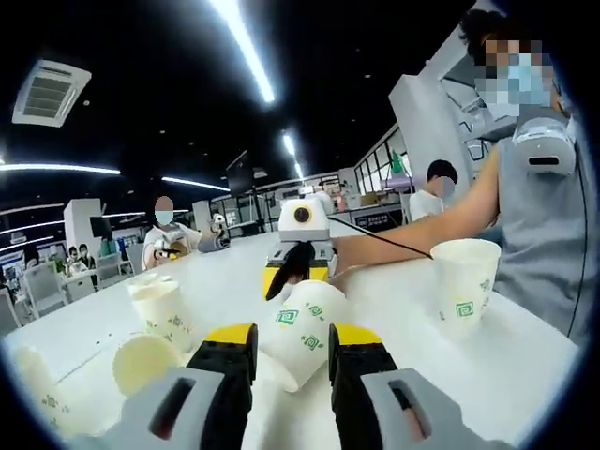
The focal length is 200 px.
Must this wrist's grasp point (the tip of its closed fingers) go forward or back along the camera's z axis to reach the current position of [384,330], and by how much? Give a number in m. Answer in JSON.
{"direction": "forward", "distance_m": 0.048}

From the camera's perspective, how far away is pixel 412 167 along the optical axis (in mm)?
2628

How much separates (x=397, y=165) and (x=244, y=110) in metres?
2.59

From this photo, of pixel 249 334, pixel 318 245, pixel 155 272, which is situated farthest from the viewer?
pixel 155 272

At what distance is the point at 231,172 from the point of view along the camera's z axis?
2.00 metres

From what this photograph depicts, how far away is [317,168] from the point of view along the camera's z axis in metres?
5.83

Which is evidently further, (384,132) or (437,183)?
(384,132)

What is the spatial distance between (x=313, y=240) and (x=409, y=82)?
9.962 ft

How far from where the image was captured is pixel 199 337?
21.3 cm

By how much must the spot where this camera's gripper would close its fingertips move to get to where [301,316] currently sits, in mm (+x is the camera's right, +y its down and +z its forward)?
(5, 12, 20)

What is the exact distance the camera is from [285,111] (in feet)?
9.91

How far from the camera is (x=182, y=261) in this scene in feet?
3.20

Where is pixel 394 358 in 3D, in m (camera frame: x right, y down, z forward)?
(0.081, 0.104, 0.129)

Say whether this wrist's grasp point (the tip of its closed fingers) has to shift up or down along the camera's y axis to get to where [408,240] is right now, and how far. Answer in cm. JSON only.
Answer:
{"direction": "up", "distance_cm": 4.0}

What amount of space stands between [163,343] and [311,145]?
17.162 feet

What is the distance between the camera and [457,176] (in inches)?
45.83

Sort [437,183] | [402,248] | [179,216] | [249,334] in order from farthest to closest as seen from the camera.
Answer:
[179,216] > [437,183] > [402,248] > [249,334]

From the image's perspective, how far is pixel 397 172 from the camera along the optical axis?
258.5cm

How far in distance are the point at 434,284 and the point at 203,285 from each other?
1.623 ft

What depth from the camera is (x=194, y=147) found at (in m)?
3.48

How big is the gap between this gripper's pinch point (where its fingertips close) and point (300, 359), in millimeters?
37

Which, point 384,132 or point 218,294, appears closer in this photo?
point 218,294

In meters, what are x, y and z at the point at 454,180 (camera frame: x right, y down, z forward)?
(1.255, -0.438, 1.189)

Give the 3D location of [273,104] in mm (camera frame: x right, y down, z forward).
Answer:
(-412, -2151, 2756)

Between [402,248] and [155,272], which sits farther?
[155,272]

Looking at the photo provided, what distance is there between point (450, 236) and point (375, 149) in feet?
19.03

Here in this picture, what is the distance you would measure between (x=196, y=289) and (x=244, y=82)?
2775mm
